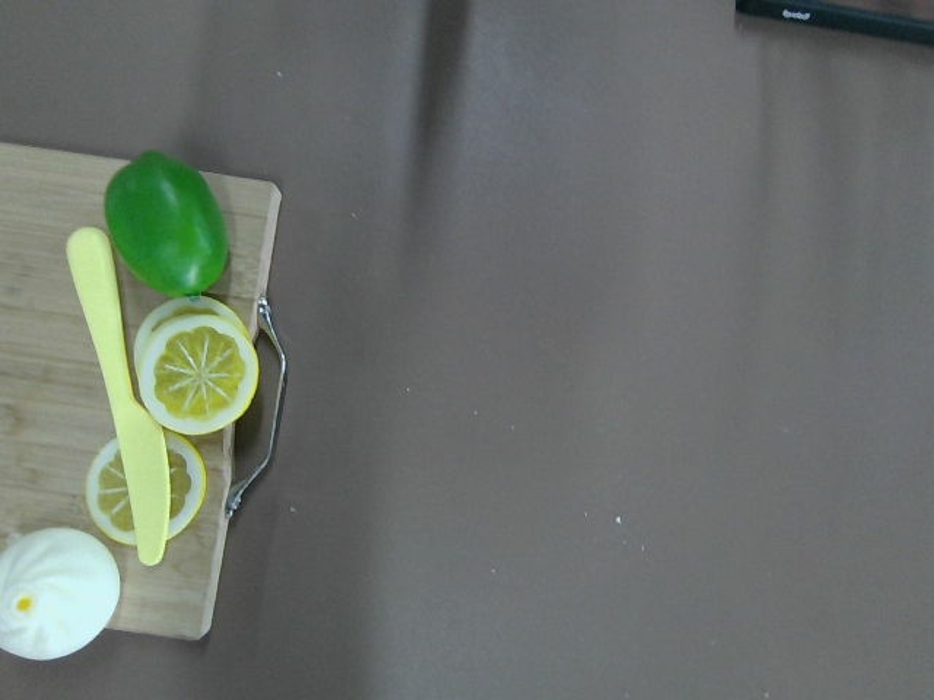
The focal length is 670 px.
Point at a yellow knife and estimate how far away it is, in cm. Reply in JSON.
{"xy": [140, 436], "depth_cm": 33.7}
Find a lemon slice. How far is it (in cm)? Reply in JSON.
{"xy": [199, 365], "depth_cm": 33.6}
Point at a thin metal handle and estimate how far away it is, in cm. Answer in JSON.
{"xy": [235, 496], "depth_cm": 35.1}
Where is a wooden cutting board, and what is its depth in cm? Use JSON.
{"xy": [56, 423], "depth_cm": 34.5}
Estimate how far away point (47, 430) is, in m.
0.34
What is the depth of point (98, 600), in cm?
32.1
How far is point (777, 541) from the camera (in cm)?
37.6
